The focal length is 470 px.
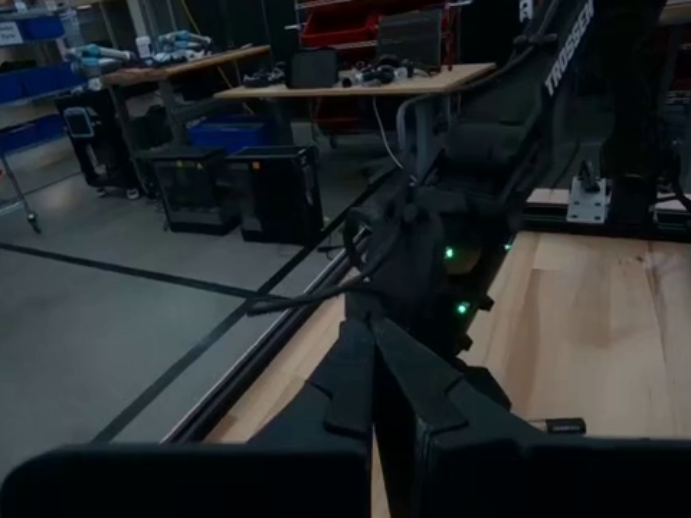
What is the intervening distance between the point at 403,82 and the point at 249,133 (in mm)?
1116

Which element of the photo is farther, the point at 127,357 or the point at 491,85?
the point at 127,357

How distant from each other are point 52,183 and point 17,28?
74.24 inches

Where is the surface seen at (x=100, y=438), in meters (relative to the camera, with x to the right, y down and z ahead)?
(-0.851, 0.621, 1.550)

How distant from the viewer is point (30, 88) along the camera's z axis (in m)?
4.746

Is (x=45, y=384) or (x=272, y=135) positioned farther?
(x=272, y=135)

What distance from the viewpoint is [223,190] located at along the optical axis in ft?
9.647

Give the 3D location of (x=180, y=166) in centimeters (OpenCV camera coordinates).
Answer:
(-105.0, -59.0, 290.4)

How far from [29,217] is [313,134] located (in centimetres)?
232.8

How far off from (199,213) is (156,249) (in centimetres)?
36.1

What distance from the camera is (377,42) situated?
3.280m

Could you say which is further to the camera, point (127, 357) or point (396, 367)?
point (127, 357)

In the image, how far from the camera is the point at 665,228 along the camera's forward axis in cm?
67.8

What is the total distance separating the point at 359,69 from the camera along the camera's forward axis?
9.364 ft

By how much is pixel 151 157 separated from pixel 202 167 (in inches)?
16.96

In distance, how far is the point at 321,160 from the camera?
155.43 inches

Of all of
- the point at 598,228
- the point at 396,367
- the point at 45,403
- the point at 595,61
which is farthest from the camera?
the point at 45,403

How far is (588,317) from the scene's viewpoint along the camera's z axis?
55.0 centimetres

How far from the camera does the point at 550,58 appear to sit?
37.6 cm

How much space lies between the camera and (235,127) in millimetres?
3254

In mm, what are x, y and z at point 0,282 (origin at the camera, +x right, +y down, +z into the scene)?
(-2136, 147, 2737)

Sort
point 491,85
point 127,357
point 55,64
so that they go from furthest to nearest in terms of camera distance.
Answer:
1. point 55,64
2. point 127,357
3. point 491,85

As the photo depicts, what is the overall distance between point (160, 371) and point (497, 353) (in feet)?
5.386
